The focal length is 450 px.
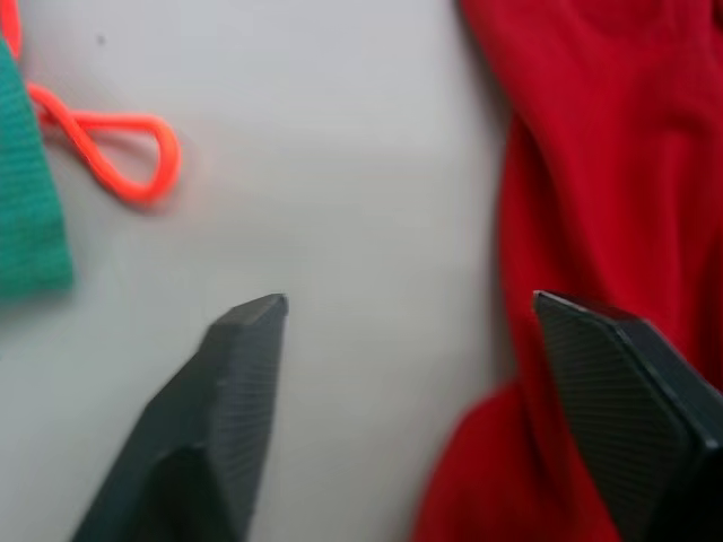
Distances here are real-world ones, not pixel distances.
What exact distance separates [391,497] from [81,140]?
11.6cm

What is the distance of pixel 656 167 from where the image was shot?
126mm

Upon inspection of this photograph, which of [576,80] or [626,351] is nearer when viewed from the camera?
[626,351]

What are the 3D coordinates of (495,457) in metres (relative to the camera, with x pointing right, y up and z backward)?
(0.027, -0.038, -0.090)

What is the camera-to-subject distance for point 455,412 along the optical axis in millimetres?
104

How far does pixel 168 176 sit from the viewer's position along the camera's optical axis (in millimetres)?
116

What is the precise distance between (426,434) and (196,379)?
5.7 centimetres

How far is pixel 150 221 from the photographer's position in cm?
11.5

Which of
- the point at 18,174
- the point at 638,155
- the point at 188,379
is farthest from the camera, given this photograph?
the point at 638,155

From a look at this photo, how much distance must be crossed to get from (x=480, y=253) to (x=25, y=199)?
10.8cm

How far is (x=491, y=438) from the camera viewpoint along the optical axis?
93 mm

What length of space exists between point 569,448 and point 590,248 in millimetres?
48

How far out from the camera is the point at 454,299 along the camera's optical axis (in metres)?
0.12

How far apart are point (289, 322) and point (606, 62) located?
13.2cm

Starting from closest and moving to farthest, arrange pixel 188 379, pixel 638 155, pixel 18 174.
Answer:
pixel 188 379
pixel 18 174
pixel 638 155

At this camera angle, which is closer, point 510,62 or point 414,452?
point 414,452

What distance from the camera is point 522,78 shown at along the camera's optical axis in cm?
13.5

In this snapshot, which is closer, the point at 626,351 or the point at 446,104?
the point at 626,351

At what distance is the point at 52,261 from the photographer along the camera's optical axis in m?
0.10

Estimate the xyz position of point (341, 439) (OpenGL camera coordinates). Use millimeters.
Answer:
(-4, -37, -95)

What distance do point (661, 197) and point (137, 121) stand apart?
143mm

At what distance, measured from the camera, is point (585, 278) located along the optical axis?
10.8 cm

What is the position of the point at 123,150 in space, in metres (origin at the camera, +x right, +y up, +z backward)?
(-0.065, 0.032, -0.120)
